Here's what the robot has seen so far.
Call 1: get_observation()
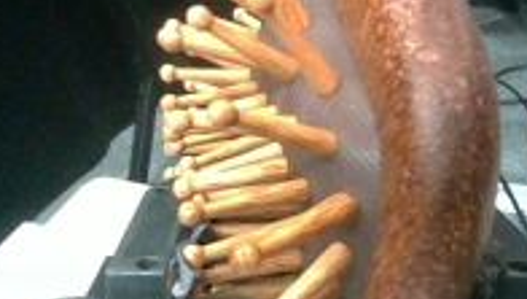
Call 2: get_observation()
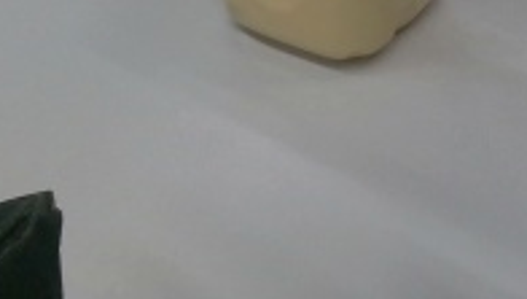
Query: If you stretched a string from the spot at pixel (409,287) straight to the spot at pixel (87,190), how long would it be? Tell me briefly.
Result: About 122 mm, straight-line.
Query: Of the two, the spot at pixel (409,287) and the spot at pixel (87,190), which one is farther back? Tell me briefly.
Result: The spot at pixel (87,190) is further away.
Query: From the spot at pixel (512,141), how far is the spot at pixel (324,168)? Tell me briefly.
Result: Around 68 mm.
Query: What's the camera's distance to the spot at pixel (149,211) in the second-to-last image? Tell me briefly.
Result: That's 94 mm.
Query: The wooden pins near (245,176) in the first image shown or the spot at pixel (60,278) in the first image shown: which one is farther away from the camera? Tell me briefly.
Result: The farther one is the spot at pixel (60,278) in the first image shown.
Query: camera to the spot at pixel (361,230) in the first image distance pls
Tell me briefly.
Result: Somewhere near 78 mm.
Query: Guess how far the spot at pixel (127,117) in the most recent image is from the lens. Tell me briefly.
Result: 244 mm from the camera.
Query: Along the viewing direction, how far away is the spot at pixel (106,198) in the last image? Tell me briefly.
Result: The spot at pixel (106,198) in the last image sits about 214 mm away.
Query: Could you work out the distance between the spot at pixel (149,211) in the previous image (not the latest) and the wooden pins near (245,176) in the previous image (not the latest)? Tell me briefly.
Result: Roughly 17 mm in a straight line.
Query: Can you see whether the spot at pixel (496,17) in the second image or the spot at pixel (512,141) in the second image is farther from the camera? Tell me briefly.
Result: the spot at pixel (496,17) in the second image
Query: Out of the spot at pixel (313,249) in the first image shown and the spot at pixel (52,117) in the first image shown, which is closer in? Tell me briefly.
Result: That would be the spot at pixel (313,249) in the first image shown.
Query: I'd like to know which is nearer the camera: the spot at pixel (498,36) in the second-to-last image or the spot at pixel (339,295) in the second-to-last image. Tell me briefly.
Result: Going with the spot at pixel (339,295) in the second-to-last image.
